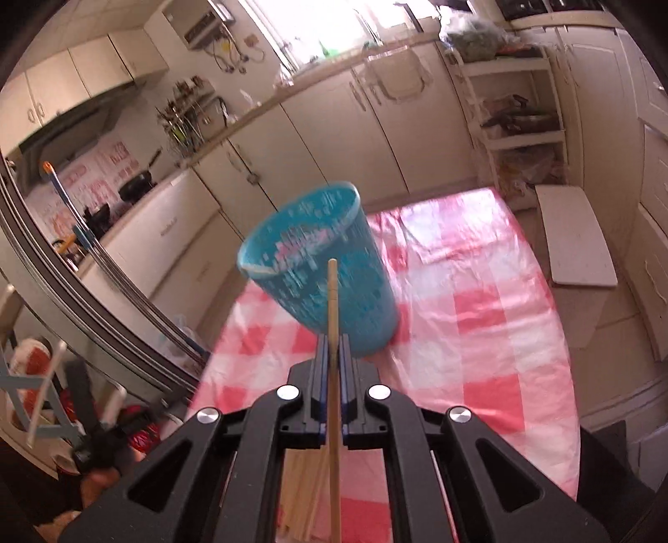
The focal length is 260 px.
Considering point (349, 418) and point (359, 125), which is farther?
point (359, 125)

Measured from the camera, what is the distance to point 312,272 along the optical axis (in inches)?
7.49

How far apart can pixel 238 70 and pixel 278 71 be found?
1.039 ft

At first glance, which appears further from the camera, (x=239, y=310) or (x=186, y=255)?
(x=186, y=255)

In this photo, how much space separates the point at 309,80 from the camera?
867mm

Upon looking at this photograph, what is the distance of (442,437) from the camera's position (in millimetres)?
61

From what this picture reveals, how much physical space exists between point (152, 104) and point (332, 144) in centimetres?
170.7

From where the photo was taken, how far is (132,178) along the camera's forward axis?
114.5 cm

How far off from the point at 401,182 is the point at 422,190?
0.370 feet

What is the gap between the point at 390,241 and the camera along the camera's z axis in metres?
0.407

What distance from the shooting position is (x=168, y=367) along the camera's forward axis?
20.51 inches

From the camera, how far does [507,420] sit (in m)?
0.156

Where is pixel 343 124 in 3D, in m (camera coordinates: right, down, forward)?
(0.043, -0.694, 1.002)

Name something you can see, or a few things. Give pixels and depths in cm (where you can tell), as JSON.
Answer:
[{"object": "white shelf rack", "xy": [517, 105], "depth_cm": 60.4}, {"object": "white stool", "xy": [576, 234]}]

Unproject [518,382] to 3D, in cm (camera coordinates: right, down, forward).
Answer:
(16.6, 9.3, 17.4)

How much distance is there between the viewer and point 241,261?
231 mm

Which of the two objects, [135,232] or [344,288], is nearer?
[344,288]

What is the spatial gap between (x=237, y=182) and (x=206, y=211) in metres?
0.273
